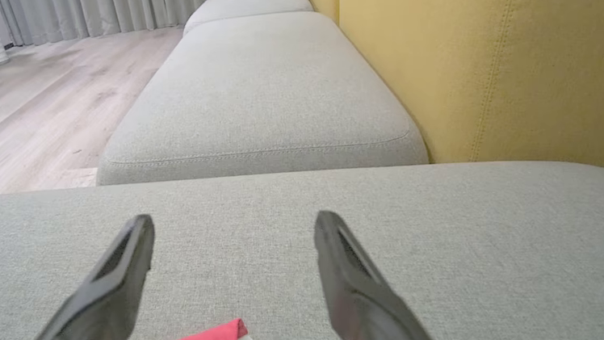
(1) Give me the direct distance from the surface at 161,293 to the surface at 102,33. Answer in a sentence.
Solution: The segment joining the surface at 161,293 and the surface at 102,33 has a length of 387.3 centimetres.
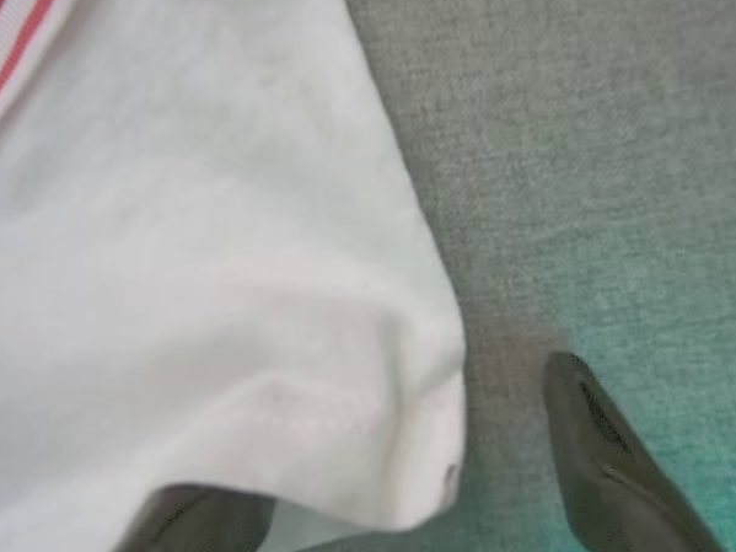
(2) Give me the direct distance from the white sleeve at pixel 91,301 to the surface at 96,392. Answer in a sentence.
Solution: The segment joining the white sleeve at pixel 91,301 and the surface at 96,392 has a length of 1.6 centimetres.
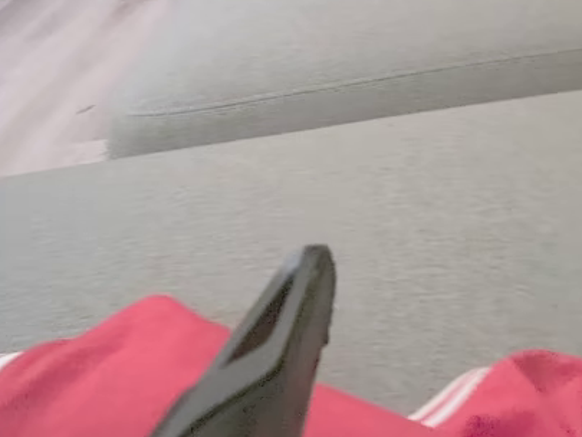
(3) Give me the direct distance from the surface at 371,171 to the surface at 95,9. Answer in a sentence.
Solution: The segment joining the surface at 371,171 and the surface at 95,9 has a length of 191.0 centimetres.
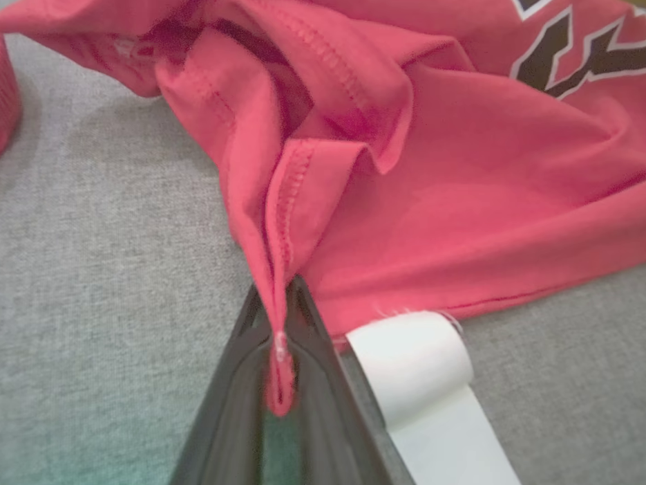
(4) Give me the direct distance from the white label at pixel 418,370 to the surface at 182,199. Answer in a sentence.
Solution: The segment joining the white label at pixel 418,370 and the surface at 182,199 has a length of 8.8 centimetres.
